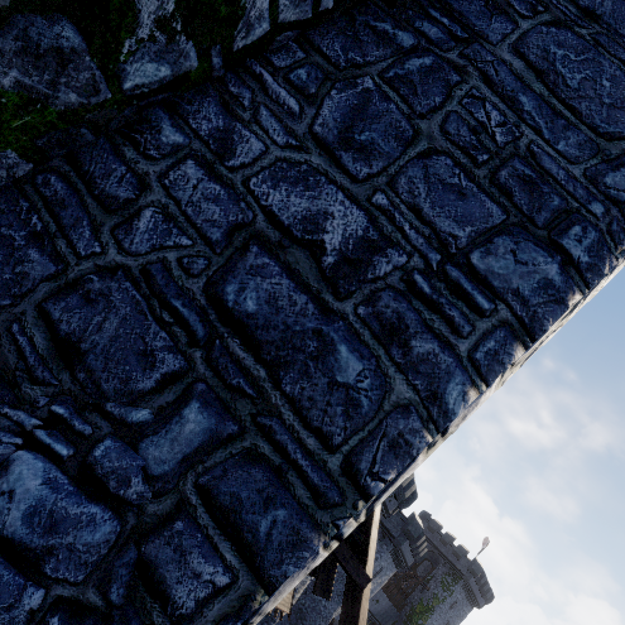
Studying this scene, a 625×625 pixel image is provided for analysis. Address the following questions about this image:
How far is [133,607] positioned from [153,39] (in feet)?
10.1

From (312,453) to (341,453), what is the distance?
0.16 meters

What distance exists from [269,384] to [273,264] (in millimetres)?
744

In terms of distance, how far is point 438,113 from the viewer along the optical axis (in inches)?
119

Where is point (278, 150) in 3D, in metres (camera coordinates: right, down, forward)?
(-0.24, -1.13, 2.80)

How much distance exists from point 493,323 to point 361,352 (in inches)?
33.8

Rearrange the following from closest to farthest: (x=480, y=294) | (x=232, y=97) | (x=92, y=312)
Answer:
(x=92, y=312) → (x=480, y=294) → (x=232, y=97)

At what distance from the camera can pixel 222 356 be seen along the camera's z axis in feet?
7.58

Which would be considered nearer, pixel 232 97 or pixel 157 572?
pixel 157 572

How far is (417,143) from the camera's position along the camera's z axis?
2.92 metres

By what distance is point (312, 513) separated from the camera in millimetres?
2139

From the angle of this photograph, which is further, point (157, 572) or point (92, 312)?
point (92, 312)

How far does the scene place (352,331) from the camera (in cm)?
242

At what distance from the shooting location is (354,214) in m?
2.68

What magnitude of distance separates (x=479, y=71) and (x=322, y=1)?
135cm

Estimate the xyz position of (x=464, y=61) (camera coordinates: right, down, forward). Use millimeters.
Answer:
(1227, -2035, 3231)

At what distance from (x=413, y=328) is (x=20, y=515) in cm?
217

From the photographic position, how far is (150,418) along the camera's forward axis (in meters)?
2.17

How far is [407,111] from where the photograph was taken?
301 cm

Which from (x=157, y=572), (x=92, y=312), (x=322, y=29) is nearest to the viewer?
(x=157, y=572)

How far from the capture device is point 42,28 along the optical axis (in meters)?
2.01

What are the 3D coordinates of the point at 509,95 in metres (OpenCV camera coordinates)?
(1.55, -1.71, 3.15)

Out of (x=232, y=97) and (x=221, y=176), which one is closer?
(x=221, y=176)
